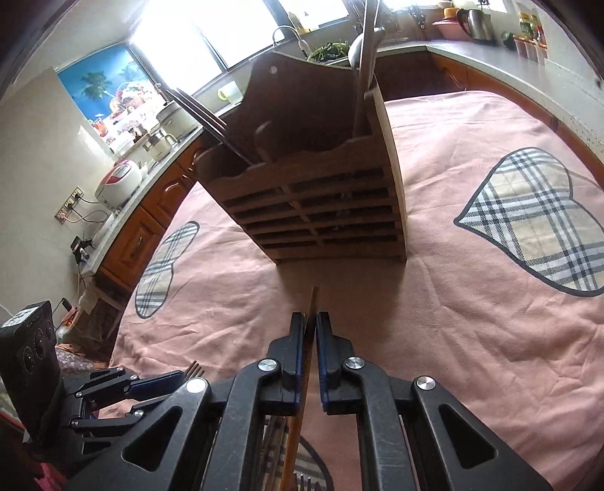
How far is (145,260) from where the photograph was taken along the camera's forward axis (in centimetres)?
93.7

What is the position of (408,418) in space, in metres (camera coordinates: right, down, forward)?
(0.036, 0.057, 0.063)

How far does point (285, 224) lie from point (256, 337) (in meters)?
0.108

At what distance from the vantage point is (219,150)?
0.586 feet

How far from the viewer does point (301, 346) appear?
0.091m

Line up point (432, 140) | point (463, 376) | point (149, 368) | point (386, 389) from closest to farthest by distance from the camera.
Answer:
point (386, 389), point (463, 376), point (149, 368), point (432, 140)

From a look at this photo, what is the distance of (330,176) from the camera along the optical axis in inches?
5.63

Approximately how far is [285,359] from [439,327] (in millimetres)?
122

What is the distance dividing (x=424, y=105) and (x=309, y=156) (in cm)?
39.4

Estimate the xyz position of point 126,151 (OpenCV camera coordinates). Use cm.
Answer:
(-136.3, -81.2, 121.9)

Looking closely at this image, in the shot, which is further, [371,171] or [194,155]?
[194,155]

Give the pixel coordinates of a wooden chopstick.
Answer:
(312, 306)

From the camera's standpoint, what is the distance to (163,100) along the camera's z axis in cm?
160.3

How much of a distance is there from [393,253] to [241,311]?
0.161m

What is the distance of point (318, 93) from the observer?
0.467 feet

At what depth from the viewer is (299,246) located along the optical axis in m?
0.219

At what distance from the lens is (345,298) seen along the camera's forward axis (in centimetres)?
19.4

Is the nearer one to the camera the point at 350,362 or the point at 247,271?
the point at 350,362
